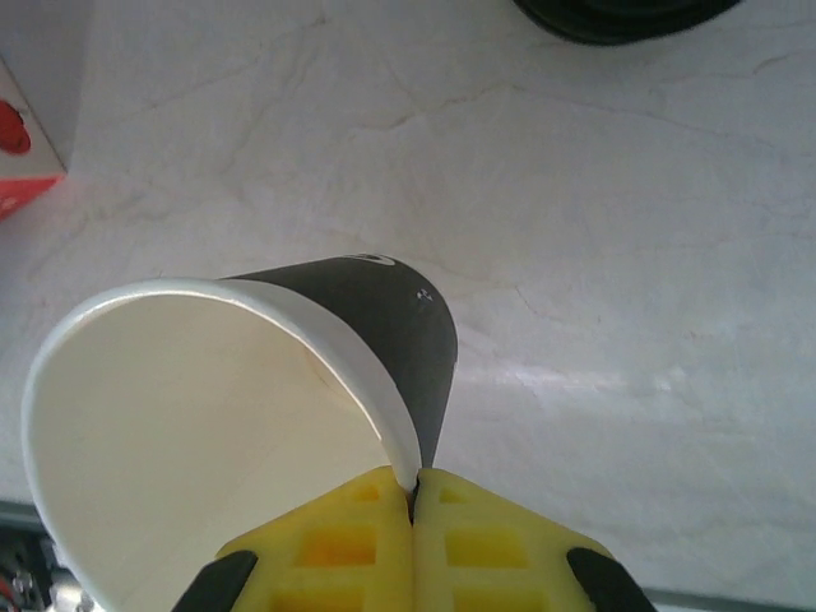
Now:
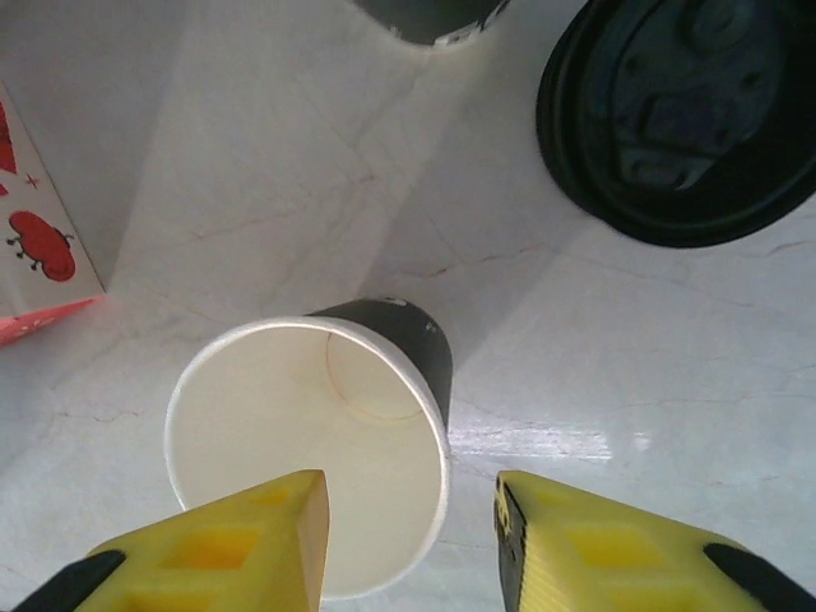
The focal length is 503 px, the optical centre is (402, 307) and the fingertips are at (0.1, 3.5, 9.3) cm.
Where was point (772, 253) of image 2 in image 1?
[755, 70]
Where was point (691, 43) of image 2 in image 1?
out of view
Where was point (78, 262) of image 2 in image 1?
[33, 137]
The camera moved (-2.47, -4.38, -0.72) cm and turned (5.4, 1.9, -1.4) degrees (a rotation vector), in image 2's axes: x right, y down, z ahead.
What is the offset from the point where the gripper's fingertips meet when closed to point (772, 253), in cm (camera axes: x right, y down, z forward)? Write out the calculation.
In image 1: (755, 70)
Lens distortion: small
Corrected for the turn = (755, 70) rotated by (-5.4, -1.9, 1.4) degrees = (723, 138)
Parallax in y = 138 - 253 = -115 px
Pixels from centre = 138 - 307 = -169 px
Depth = (focal length * move down - pixels from centre * move ahead) / parallax = (503 * (-4.38) - (-169) * (-0.72)) / (-115) = (-2203.14 - 121.68) / (-115) = -2324.82 / (-115) = 20.2 cm
Right of the camera: about 15.1 cm
Down from the camera: about -2.2 cm
From the fingertips = (right, down, depth) - fingertips = (15.1, -2.2, 20.2) - (0.1, 3.5, 9.3) = (15.0, -5.7, 10.9) cm
Between the fingers? no
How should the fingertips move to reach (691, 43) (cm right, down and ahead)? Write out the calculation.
In image 1: out of view, so can't triangulate
Estimated depth: about 15.8 cm
Right of the camera: about 9.2 cm
Down from the camera: about -8.4 cm
From the fingertips = (right, down, depth) - fingertips = (9.2, -8.4, 15.8) - (0.1, 3.5, 9.3) = (9.1, -11.9, 6.5) cm
Between the fingers? no
